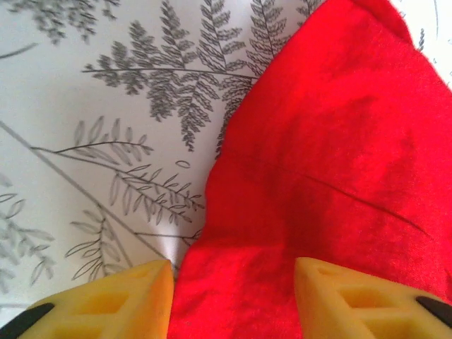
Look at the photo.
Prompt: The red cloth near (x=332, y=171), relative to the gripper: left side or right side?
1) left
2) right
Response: 2

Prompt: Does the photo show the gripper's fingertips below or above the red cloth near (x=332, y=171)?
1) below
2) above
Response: 1

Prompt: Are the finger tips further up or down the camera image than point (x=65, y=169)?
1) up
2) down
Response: 2

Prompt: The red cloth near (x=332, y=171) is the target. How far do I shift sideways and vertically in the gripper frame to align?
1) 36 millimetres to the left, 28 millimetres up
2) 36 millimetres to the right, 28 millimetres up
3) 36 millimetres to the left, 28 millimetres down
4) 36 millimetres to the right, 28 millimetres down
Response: 2

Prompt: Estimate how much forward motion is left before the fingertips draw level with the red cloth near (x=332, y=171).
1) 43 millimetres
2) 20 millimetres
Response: 2

